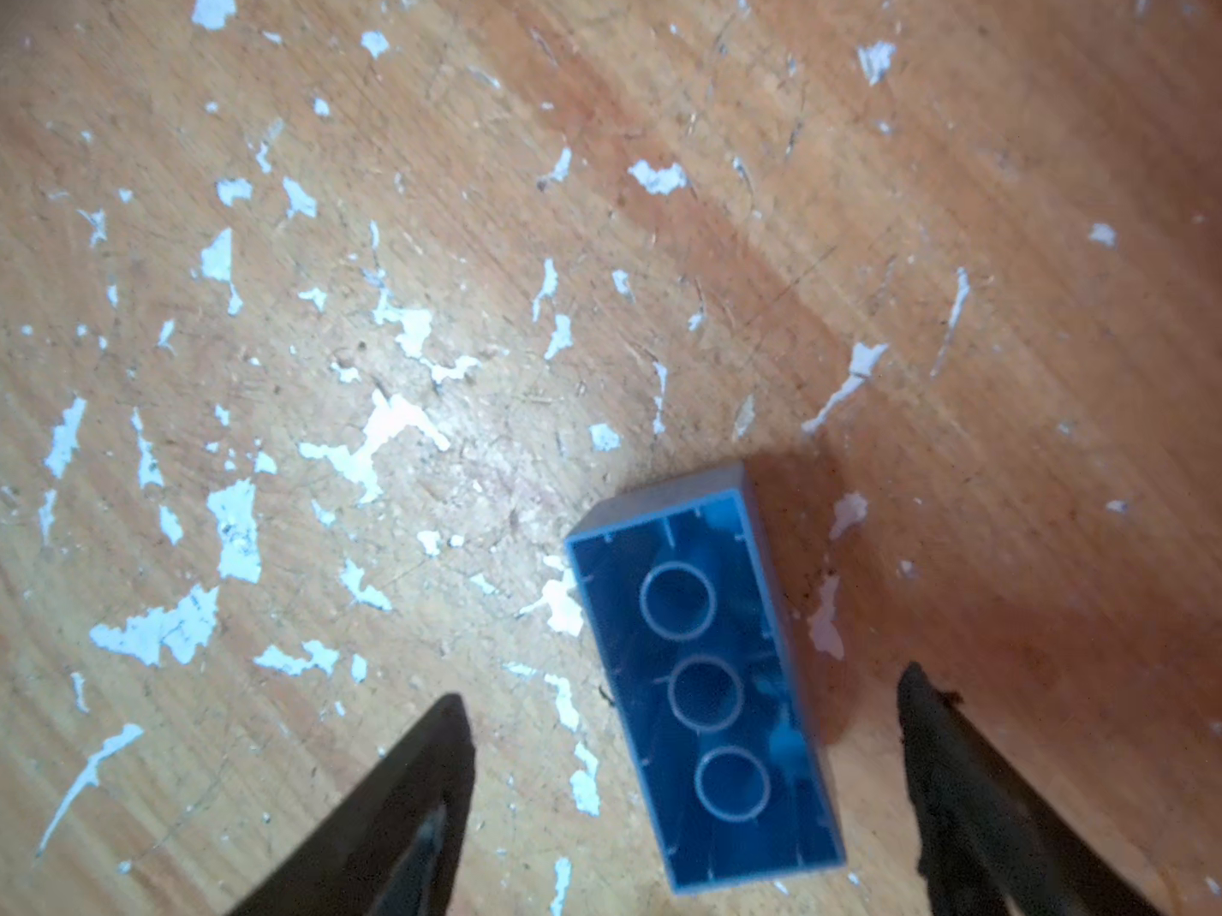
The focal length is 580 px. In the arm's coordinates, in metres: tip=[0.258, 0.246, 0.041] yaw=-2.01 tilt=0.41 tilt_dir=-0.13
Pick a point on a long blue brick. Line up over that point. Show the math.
Long blue brick: pixel (709, 694)
Where the gripper would land: (690, 721)
Error right in the picture ≈ 0.002 m
Error up in the picture ≈ 0.002 m
Picture right, in the arm's axes = (cos(yaw), sin(yaw)) = (cos(-2.01), sin(-2.01)) = (-0.425, -0.905)
Picture up, in the arm's axes = (-sin(yaw), cos(yaw)) = (0.905, -0.425)
Move = error right × picture right + error up × picture up = 0.002 × (-0.425, -0.905) + 0.002 × (0.905, -0.425) = (0.001, -0.003) m
Target = tip + move = (0.258, 0.246) + (0.001, -0.003) = (0.259, 0.243) m
Length of the move = √(0.001² + (-0.003)²) = 0.003 m
Lined up already (within 0.02 m)? 0.003 < 0.02, so yes
